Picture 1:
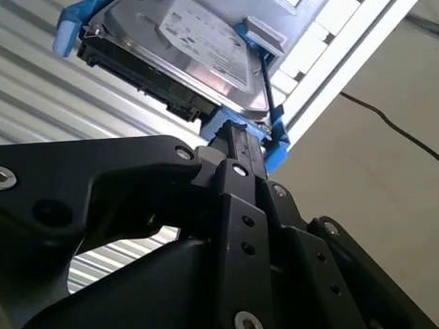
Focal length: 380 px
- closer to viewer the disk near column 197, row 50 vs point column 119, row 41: Point column 119, row 41.
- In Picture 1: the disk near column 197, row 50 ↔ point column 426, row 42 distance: 113 centimetres.
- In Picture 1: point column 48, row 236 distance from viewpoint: 7 centimetres.
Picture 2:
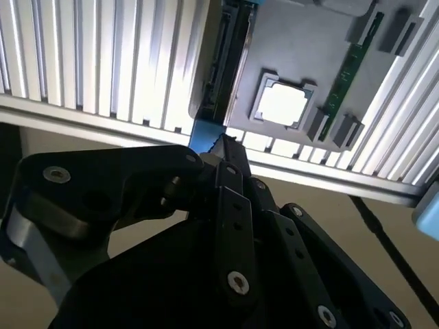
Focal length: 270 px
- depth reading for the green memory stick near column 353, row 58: 28 centimetres.
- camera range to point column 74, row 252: 7 centimetres.
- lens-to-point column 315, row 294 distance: 7 centimetres.
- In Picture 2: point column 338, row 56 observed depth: 29 centimetres.
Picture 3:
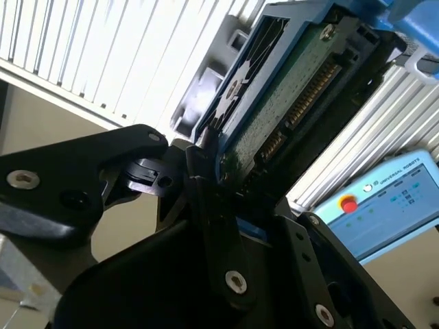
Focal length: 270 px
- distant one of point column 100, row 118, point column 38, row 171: Point column 100, row 118.
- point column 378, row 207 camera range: 56 centimetres.
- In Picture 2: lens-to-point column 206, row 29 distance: 27 centimetres.
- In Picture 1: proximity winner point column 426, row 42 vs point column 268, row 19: Point column 268, row 19.
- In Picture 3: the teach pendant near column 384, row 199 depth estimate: 55 centimetres.
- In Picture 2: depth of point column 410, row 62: 29 centimetres.
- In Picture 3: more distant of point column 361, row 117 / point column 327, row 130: Point column 361, row 117.
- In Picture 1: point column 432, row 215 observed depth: 150 centimetres.
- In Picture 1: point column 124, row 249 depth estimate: 45 centimetres.
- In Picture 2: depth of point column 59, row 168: 8 centimetres.
